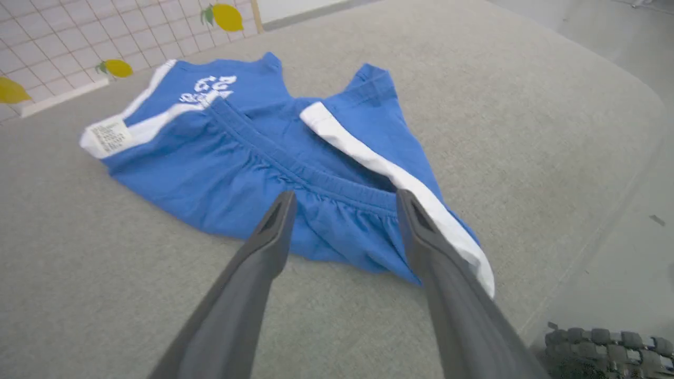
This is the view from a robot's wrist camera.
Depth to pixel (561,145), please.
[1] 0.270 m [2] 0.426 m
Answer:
1
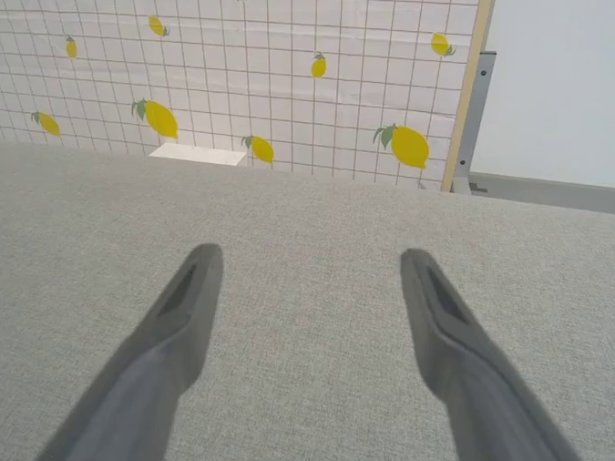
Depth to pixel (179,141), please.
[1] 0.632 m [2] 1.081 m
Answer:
2
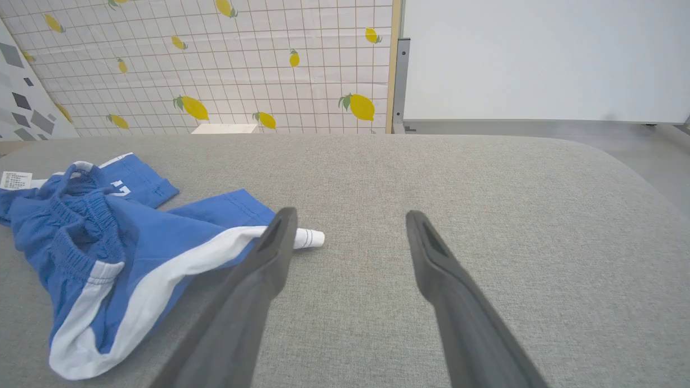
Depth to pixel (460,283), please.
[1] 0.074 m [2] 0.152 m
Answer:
1
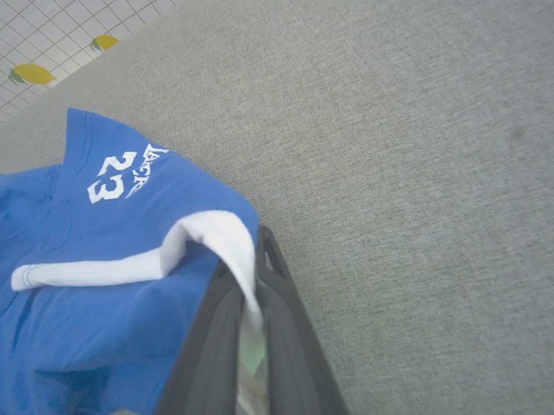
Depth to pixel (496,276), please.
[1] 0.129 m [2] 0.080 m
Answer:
1
